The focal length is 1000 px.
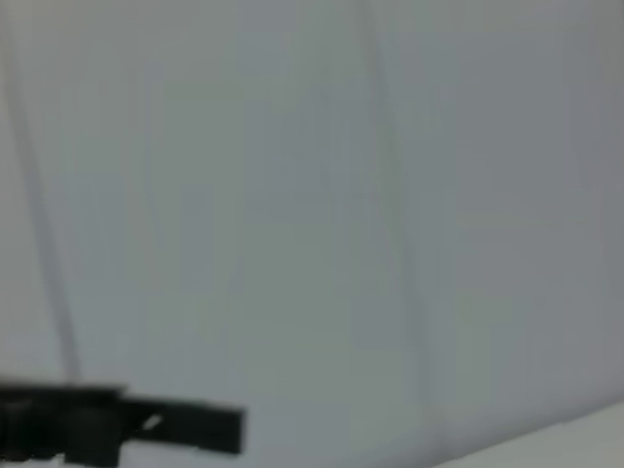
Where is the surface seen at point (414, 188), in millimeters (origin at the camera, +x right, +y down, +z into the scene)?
(109, -49, 1091)

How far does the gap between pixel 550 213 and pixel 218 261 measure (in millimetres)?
429

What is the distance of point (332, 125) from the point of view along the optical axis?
41.04 inches

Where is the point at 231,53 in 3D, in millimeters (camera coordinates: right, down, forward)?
(-79, -176, 986)

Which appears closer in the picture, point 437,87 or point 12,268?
point 12,268

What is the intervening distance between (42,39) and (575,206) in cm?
64.6

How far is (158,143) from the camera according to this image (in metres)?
0.94

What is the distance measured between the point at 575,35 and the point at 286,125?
40.6cm

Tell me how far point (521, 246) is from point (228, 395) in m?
0.40

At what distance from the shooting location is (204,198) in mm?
962

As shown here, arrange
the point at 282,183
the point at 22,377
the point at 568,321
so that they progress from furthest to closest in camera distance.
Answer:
the point at 568,321 > the point at 282,183 > the point at 22,377

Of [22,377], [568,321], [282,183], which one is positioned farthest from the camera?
[568,321]

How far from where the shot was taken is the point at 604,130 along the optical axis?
1230 millimetres

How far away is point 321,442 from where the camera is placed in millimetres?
1018

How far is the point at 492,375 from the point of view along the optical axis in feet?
3.73

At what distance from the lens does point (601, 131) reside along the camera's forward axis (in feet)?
4.03

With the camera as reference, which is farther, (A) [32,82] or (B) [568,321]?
(B) [568,321]

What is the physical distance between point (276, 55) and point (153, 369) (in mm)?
335

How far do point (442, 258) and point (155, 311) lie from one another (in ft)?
1.12

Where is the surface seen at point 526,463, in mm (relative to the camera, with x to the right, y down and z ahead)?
(218, 234, 1031)

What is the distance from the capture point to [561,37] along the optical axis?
1.20 m

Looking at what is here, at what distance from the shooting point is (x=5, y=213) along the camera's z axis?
862 mm
